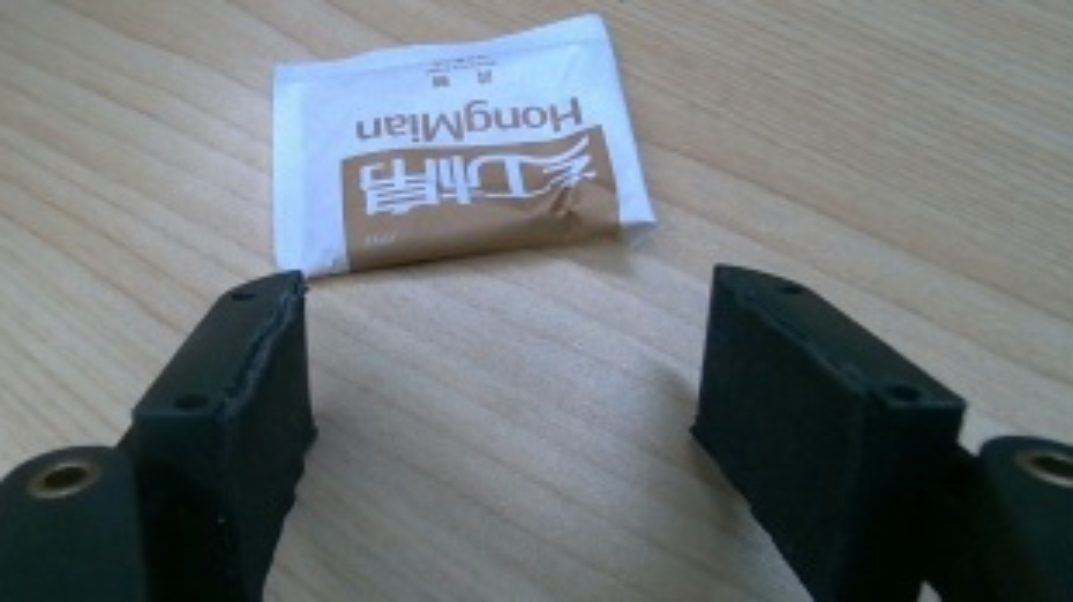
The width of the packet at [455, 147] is 60 mm.
